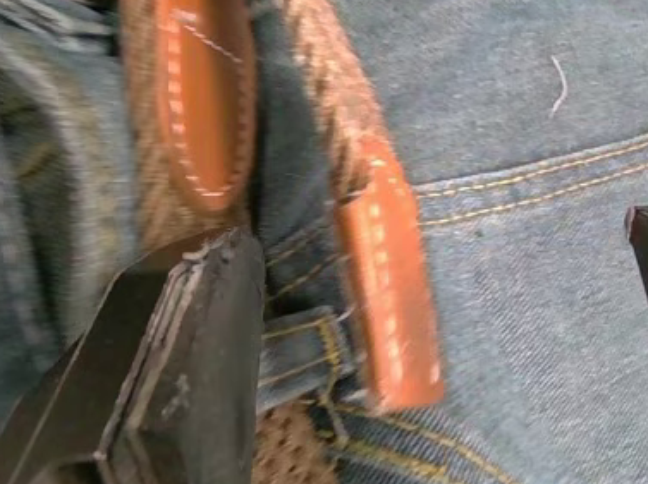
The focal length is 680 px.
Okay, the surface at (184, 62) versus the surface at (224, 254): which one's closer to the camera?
the surface at (224, 254)

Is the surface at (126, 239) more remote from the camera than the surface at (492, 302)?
no

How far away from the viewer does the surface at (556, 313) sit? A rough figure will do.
17cm

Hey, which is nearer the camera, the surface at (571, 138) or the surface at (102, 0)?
the surface at (102, 0)

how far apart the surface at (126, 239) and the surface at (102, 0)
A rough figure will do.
5cm

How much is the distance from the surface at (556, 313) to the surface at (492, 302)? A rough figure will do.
2cm

